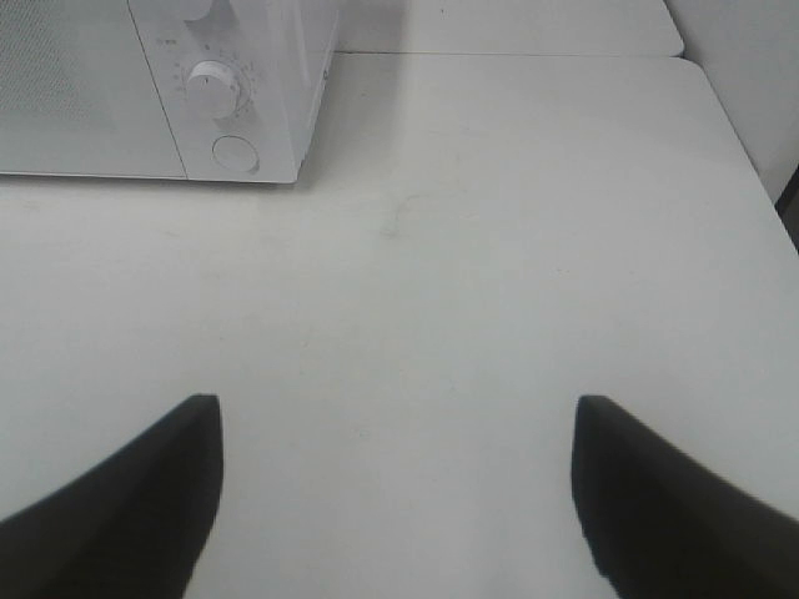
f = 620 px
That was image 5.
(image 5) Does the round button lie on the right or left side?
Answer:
Left
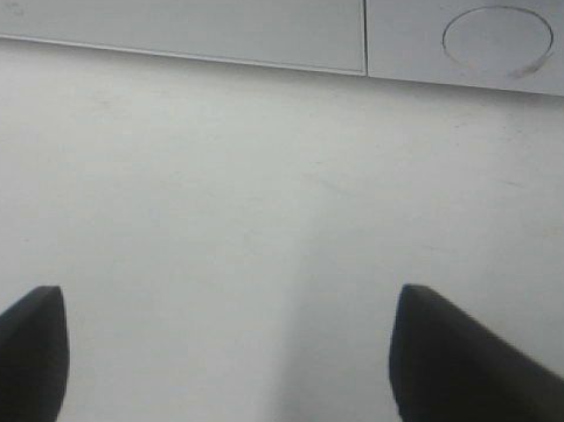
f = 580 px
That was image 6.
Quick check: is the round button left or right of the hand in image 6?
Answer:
Right
